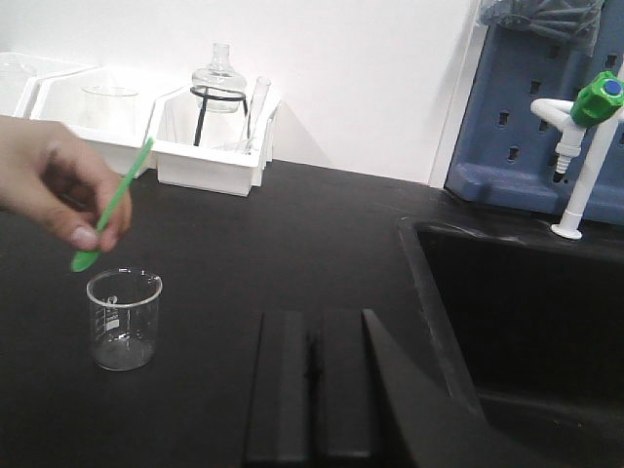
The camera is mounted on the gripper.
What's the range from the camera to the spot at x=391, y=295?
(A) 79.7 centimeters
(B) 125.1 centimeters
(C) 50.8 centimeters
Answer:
C
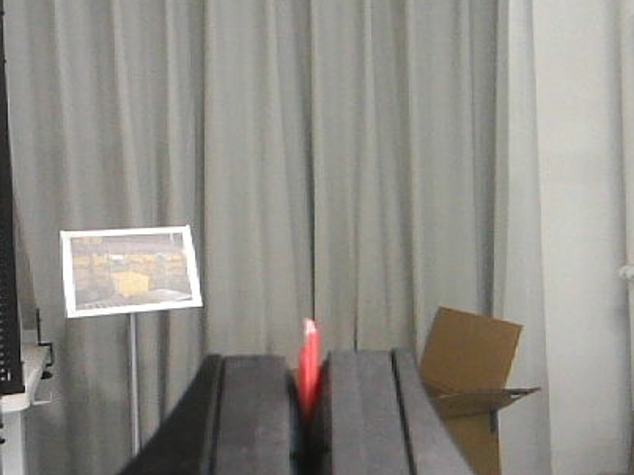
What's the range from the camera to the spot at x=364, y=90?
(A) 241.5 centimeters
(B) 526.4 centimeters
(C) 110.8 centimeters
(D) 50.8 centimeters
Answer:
A
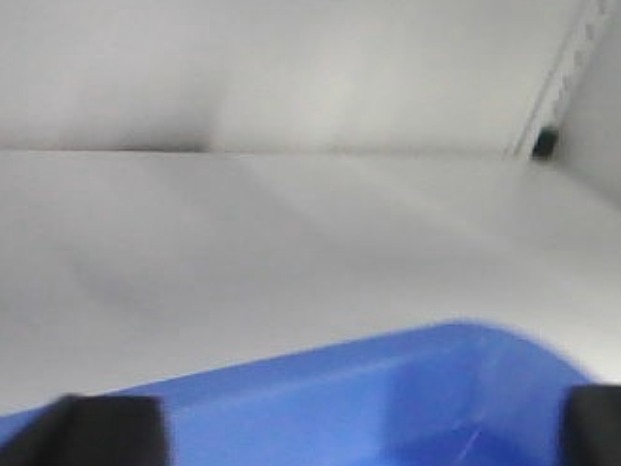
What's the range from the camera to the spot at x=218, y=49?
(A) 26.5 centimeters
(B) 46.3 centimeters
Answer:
B
